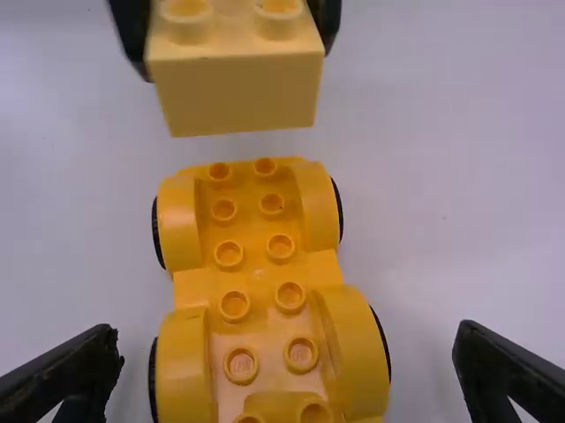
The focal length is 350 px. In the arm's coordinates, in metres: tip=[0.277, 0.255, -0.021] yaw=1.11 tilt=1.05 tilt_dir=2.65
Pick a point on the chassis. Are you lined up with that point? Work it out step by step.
Chassis: pixel (259, 272)
Where the gripper would land if lowered vertically: (286, 342)
Error right in the picture: about -0.008 m
Error up in the picture: about 0.019 m
Picture right, in the arm's axes = (cos(yaw), sin(yaw)) = (cos(1.11), sin(1.11)) = (0.445, 0.896)
Picture up, in the arm's axes = (-sin(yaw), cos(yaw)) = (-0.896, 0.445)
Move = error right * picture right + error up * picture up = -0.008 * (0.445, 0.896) + 0.019 * (-0.896, 0.445) = (-0.021, 0.001) m
Goal = tip + move = (0.277, 0.255) + (-0.021, 0.001) = (0.256, 0.256) m
Length of the move = sqrt((-0.021)^2 + 0.001^2) = 0.021 m
Lined up (within 0.02 m)? 0.021 >= 0.02, so no
